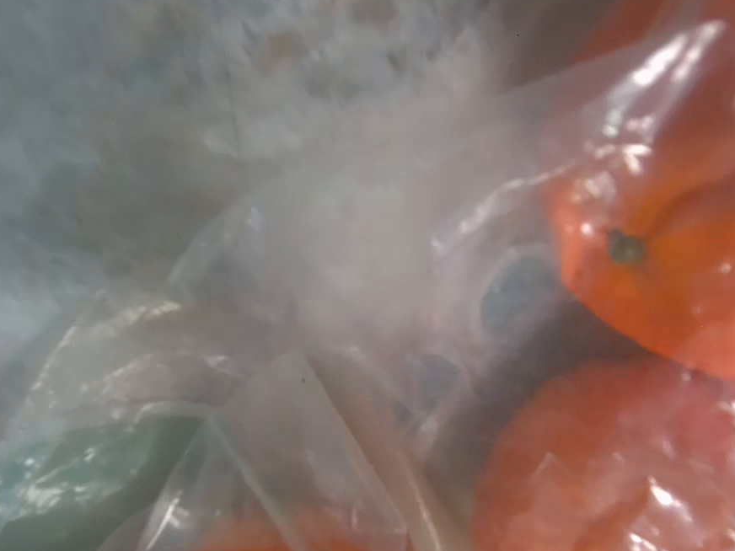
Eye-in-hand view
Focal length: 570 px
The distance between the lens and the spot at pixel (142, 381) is 11 cm.
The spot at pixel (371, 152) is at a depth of 11 cm.
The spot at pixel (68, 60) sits 9 cm from the camera.
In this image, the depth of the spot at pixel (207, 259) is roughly 11 cm.
